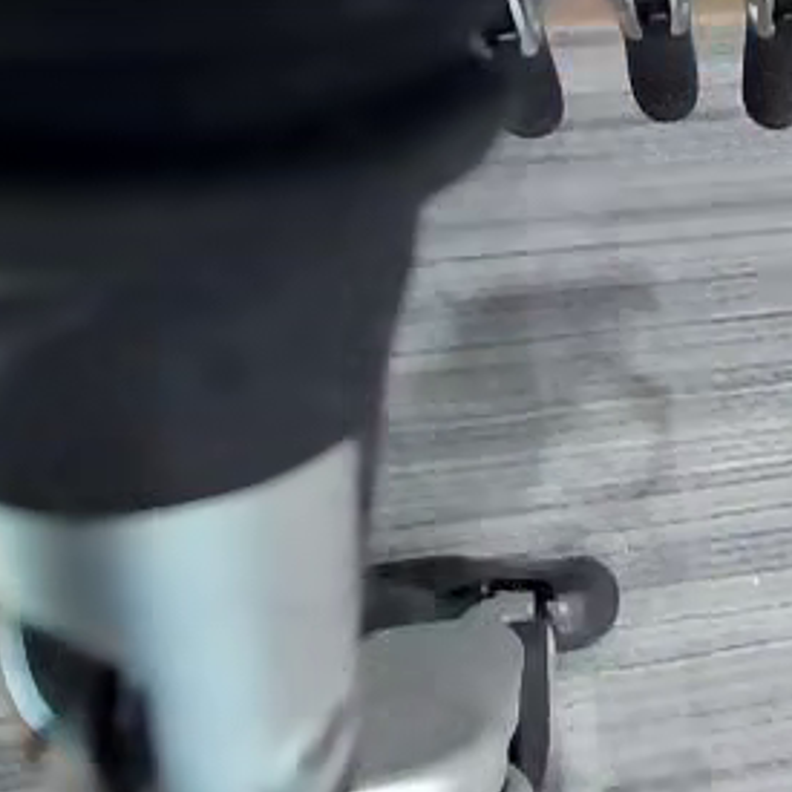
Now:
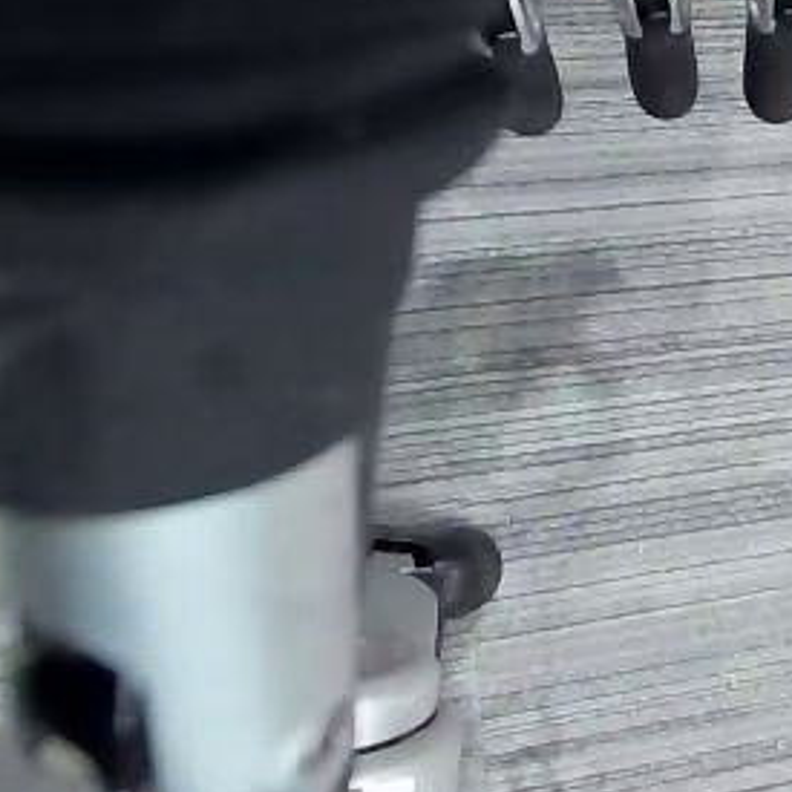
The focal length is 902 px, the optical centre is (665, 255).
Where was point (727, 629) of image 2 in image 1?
out of view
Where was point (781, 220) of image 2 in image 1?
out of view
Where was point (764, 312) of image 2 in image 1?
out of view
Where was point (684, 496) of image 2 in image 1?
out of view
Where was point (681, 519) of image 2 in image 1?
out of view
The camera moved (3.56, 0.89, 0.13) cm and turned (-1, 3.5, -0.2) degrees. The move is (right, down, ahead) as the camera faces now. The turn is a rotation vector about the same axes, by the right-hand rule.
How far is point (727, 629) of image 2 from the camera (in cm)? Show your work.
Same point in image 1: out of view, so can't triangulate
Depth by eye ≈ 56.5 cm
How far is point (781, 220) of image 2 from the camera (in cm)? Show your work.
Same point in image 1: out of view, so can't triangulate
Depth by eye ≈ 63.1 cm
